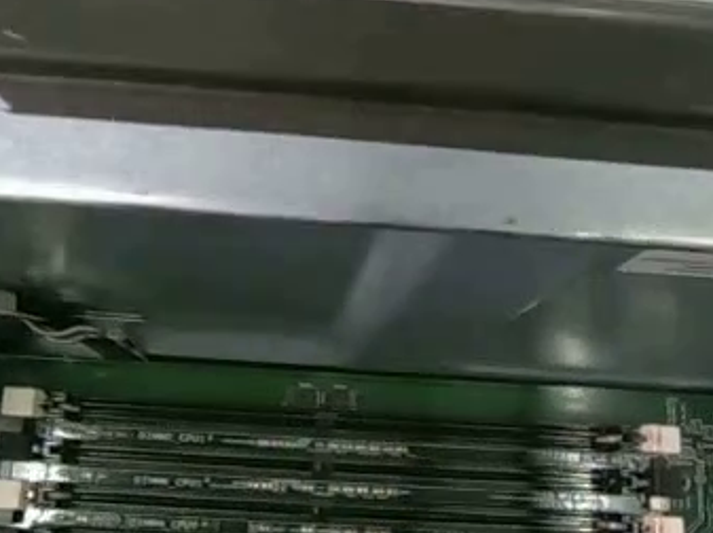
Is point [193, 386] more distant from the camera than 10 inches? No
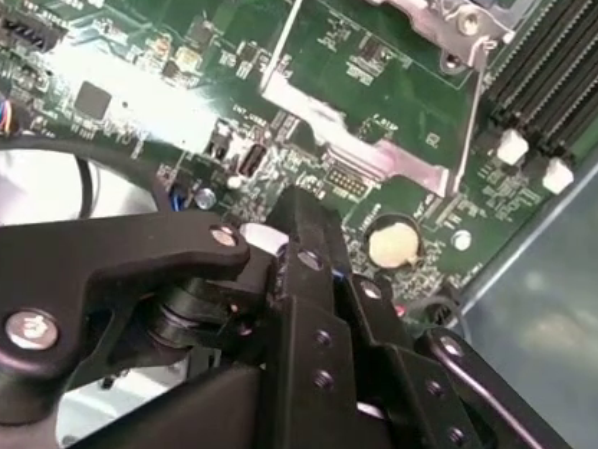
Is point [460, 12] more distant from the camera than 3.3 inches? Yes
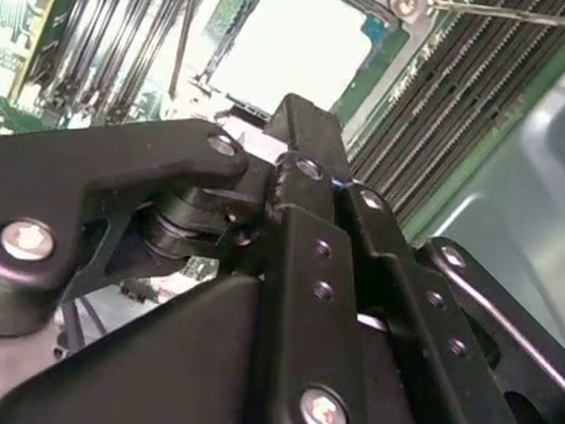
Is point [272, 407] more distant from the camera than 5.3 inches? No
